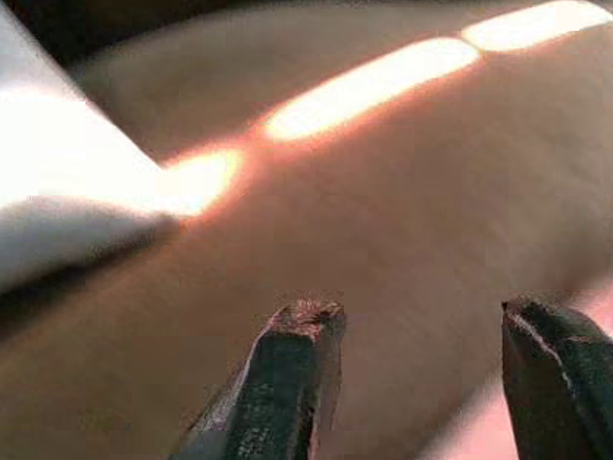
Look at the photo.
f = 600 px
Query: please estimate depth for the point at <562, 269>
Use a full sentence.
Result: The point at <562, 269> is at a depth of 0.325 m.
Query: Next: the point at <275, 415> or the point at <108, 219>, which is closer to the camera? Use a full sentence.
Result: Between the point at <275, 415> and the point at <108, 219>, the one more in the foreground is the point at <275, 415>.
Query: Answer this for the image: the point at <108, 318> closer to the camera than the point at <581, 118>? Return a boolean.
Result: true
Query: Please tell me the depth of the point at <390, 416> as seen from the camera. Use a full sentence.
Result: The point at <390, 416> lies at roughly 0.288 m from the camera.
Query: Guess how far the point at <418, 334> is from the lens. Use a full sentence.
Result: From the viewpoint of this photo, the point at <418, 334> is 0.295 m away.
